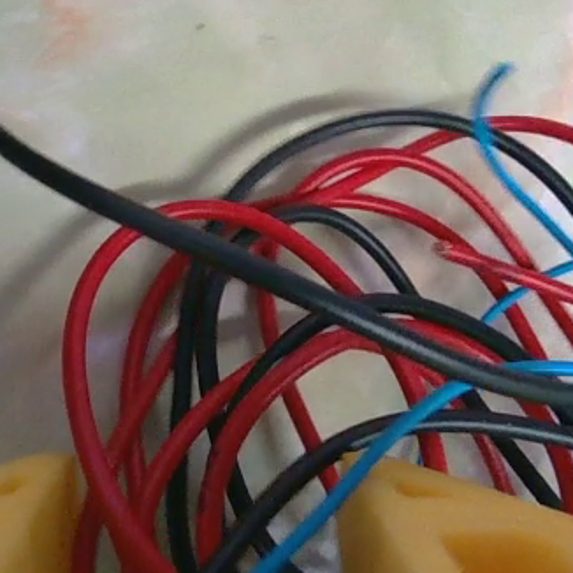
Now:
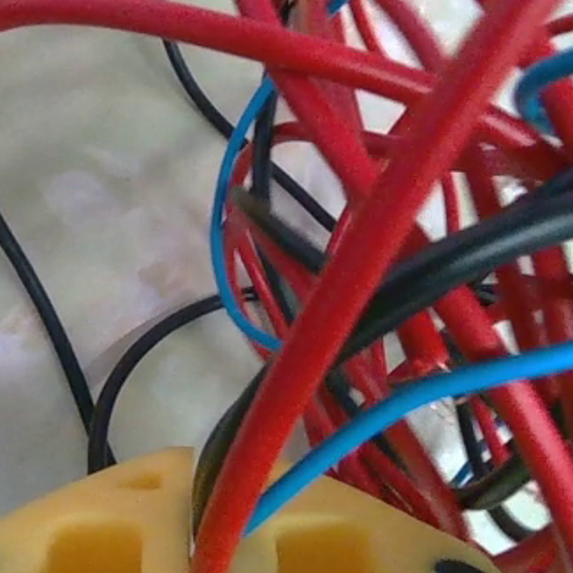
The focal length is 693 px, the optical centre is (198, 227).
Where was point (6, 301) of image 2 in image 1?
hidden
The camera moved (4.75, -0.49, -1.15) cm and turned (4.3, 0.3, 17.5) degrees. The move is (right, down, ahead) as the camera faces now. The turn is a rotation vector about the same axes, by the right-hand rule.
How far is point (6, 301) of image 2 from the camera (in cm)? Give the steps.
Same point in image 1: hidden, so can't triangulate
Estimated depth ≈ 13.8 cm
